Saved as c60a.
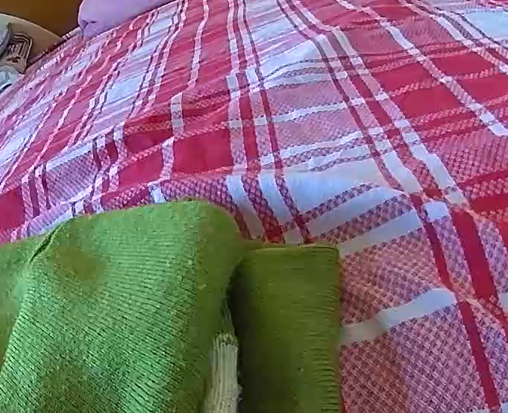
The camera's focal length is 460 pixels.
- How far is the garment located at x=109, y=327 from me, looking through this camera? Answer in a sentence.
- It's roughly 12.6 centimetres from the lens.
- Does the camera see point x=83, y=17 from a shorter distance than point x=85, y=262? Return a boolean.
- false
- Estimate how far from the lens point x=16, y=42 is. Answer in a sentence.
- I'd estimate 139.6 centimetres.
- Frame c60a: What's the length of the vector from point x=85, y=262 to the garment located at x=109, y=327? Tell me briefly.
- About 4.2 centimetres apart.
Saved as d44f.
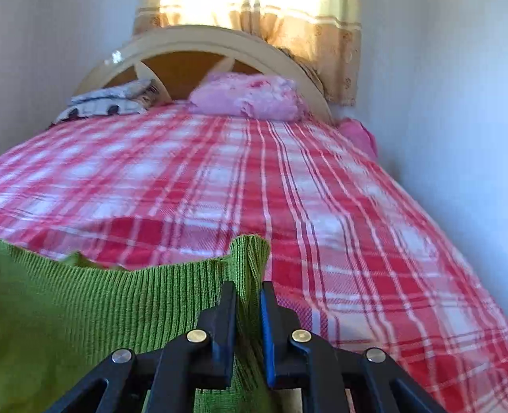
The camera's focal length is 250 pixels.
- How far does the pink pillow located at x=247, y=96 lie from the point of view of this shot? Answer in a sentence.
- It's about 105.6 centimetres away.
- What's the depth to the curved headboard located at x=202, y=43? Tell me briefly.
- Estimated at 124.0 centimetres.
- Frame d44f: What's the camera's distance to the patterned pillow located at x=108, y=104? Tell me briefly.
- Around 110.8 centimetres.
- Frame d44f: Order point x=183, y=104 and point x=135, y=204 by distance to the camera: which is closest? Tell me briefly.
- point x=135, y=204
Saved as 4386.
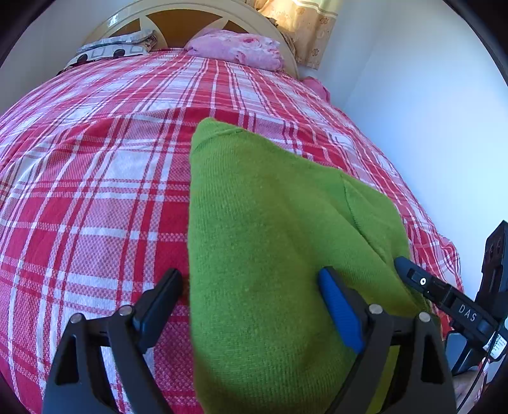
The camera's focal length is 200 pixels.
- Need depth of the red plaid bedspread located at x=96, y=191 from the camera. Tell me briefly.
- Approximately 13.3 centimetres.
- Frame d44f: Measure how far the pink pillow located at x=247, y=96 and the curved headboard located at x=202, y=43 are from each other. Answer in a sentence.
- I'd say 59.8 centimetres.
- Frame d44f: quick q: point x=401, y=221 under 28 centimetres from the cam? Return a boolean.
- false
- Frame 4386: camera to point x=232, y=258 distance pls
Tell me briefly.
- Estimated at 9.2 centimetres.
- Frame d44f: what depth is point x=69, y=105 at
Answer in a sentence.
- Point x=69, y=105 sits about 110.5 centimetres away.
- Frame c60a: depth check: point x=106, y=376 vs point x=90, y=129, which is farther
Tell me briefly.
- Point x=90, y=129.
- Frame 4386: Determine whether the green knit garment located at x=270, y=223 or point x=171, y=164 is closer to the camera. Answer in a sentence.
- The green knit garment located at x=270, y=223 is closest.
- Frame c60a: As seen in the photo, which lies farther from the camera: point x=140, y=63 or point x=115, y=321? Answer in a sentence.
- Point x=140, y=63 is farther.
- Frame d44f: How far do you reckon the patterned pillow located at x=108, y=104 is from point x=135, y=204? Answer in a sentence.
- The distance is about 113.7 centimetres.
